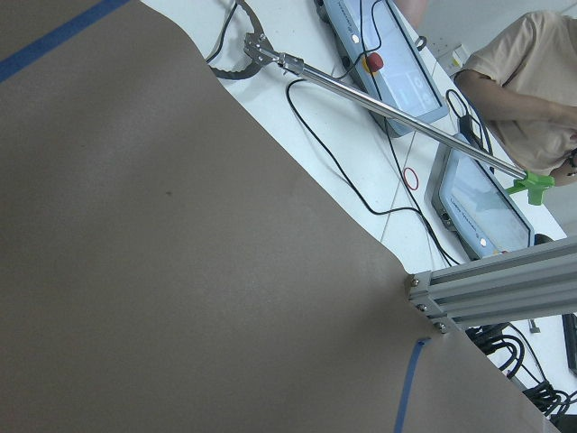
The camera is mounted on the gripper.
From the camera, how far is pixel (513,50)?
Answer: 1187 mm
Please determine whether pixel (535,23) is closer to the camera than pixel (233,38). True or false?
Answer: False
How far is pixel (535,23) from pixel (444,128)?
Answer: 596 mm
how far is pixel (233,38) from pixel (109,236) in real life
Answer: 380 mm
Range to pixel (444,128)?
Answer: 867 mm
Of pixel (311,21) and pixel (109,236), which sits deeper in the scene?
Answer: Pixel (311,21)
For this image, determine the depth of pixel (123,185).
Answer: 276 mm
